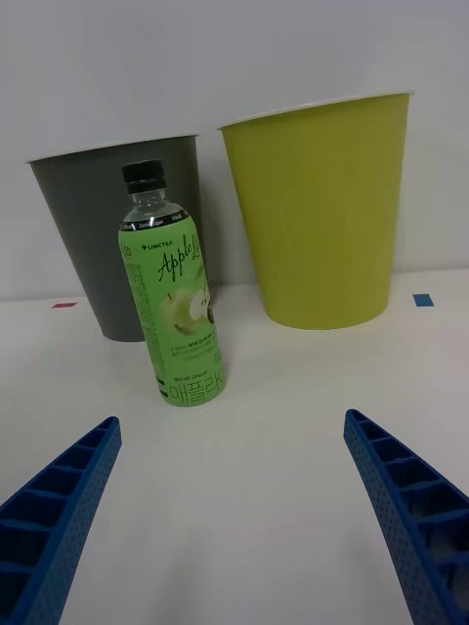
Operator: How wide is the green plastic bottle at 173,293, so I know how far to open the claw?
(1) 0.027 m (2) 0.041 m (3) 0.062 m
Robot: (3)
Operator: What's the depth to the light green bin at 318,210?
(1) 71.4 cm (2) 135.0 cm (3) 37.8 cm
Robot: (3)
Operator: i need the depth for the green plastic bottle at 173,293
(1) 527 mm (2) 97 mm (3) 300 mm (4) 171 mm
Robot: (3)
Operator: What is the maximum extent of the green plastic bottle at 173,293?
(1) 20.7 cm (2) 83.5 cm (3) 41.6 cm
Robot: (1)
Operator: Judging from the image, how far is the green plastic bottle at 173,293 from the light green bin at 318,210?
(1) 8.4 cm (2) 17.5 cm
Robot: (2)
